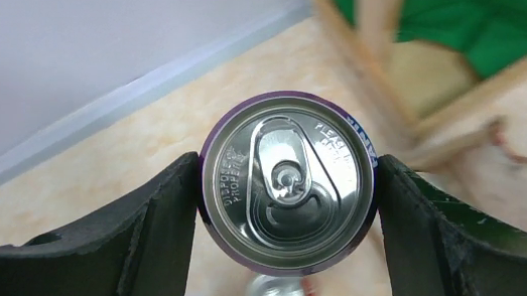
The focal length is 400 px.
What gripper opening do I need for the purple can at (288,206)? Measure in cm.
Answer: 5.5 cm
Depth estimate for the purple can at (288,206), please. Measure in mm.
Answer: 123 mm
